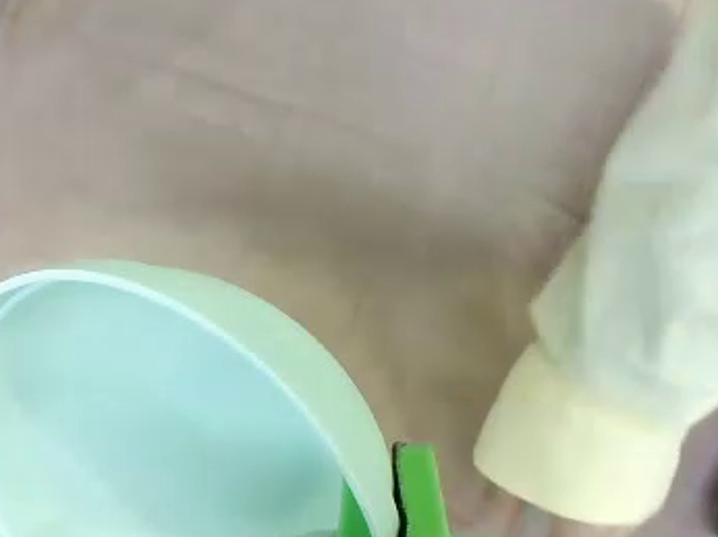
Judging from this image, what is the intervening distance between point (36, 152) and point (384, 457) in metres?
0.425

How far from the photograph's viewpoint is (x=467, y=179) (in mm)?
429

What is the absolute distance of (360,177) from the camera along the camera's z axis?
0.442 metres

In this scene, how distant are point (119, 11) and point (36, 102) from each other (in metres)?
0.085

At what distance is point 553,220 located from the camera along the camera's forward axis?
42.1 centimetres

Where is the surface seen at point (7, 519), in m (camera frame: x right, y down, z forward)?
(-0.082, 0.058, 0.157)

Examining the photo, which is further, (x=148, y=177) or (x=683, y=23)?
(x=148, y=177)

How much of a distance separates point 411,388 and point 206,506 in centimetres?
27.7

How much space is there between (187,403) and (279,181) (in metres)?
0.301

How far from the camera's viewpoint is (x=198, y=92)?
0.454 meters

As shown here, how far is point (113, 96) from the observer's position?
464mm

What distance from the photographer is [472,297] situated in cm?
43.4

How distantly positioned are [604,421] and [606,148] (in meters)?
0.177

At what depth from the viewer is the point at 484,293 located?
432 mm

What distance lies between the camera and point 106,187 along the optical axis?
1.536 ft

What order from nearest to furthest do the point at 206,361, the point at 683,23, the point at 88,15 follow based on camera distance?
the point at 206,361 < the point at 683,23 < the point at 88,15

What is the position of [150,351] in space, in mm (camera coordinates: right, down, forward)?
(-44, 17, 155)

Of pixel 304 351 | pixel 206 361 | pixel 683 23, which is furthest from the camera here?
pixel 683 23

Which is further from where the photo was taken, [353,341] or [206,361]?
[353,341]

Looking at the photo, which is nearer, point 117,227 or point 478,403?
point 478,403

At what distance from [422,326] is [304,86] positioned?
0.159 metres

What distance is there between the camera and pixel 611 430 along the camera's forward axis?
0.982 feet

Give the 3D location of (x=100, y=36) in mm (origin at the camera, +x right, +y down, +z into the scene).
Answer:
(-169, -152, 461)
